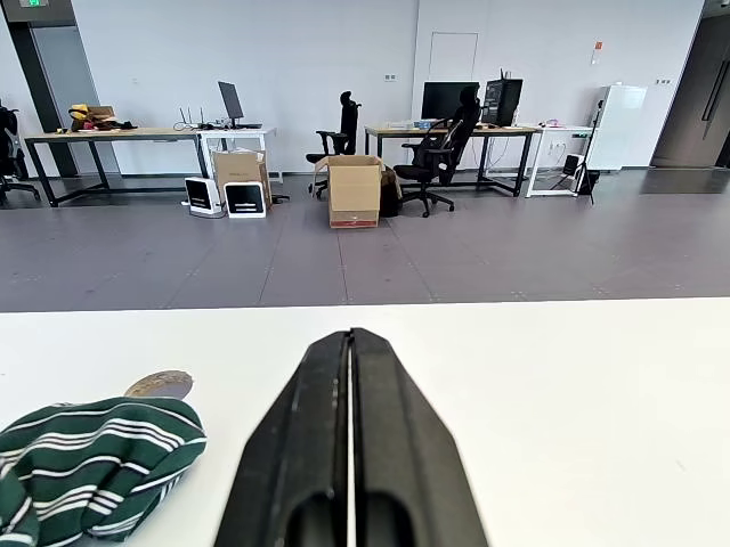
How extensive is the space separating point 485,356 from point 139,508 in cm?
32.5

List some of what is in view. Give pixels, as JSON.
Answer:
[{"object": "wall", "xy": [321, 57]}, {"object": "cardboard box", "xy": [353, 192]}, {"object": "floor", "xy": [513, 256]}]

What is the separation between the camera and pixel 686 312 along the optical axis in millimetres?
456

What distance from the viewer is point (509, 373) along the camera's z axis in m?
0.355

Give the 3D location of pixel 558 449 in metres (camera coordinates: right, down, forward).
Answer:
(0.157, 0.123, 0.279)

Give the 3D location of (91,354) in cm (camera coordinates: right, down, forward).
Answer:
(-29.7, 6.3, 37.9)

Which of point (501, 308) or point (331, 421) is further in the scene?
point (501, 308)

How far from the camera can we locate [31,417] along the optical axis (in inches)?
10.20

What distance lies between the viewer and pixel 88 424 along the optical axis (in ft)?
0.829

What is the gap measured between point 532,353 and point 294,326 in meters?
0.274

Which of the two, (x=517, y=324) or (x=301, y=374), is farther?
(x=517, y=324)

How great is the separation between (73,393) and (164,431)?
0.154 metres

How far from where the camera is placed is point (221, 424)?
11.38 inches

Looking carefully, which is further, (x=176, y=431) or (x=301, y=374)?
(x=176, y=431)

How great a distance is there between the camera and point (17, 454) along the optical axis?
23.3 centimetres

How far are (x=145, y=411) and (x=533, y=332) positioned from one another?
1.309ft

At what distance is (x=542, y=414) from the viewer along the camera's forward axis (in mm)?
310

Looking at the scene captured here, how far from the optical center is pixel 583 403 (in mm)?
321
